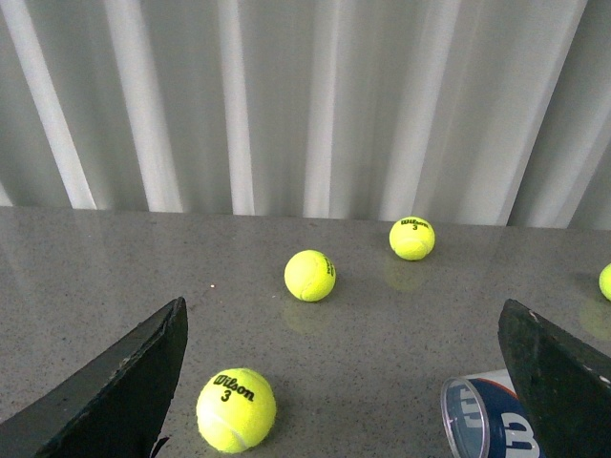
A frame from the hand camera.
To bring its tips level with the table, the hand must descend 268 mm.
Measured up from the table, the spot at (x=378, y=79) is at 245 mm.
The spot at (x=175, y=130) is 150 mm above the table.
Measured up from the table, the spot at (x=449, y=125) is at 182 mm.
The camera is 339 mm above the table.
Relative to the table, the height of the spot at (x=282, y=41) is 290 mm.
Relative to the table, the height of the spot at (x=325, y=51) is 282 mm.
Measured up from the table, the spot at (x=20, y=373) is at 0 mm.
